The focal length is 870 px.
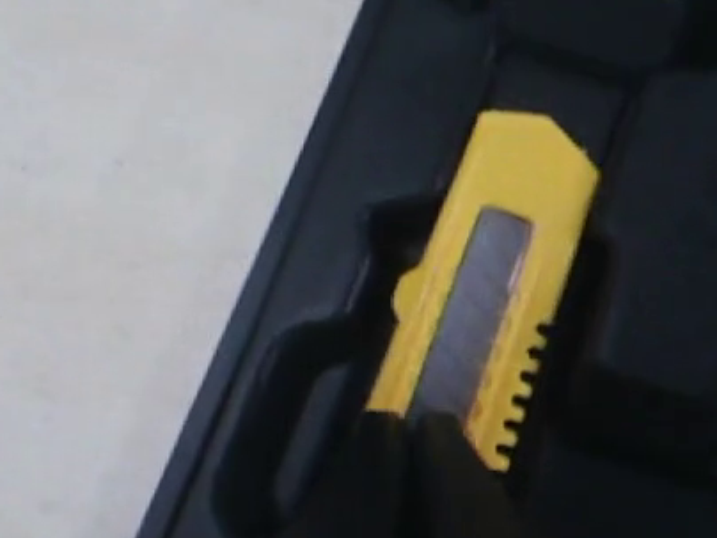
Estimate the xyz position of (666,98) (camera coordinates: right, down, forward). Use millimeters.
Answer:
(51, -28, 143)

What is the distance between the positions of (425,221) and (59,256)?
7.4 centimetres

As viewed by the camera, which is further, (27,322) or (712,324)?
(27,322)

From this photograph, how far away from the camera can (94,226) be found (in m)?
0.170

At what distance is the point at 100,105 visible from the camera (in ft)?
0.580

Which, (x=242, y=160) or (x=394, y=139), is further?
(x=242, y=160)

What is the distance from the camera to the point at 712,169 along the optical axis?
0.138 metres

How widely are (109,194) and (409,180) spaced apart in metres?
0.065

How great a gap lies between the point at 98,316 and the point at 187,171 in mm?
32

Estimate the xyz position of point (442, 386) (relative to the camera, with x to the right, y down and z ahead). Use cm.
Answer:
(1.2, 1.7, 12.7)

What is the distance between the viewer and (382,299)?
13.9cm

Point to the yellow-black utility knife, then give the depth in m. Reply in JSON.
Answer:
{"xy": [488, 313], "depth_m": 0.129}

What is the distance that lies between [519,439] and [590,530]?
17mm

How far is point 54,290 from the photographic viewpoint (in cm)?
16.8

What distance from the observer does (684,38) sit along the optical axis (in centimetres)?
15.5

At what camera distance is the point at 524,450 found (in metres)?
0.136

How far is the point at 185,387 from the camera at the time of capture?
0.523 feet
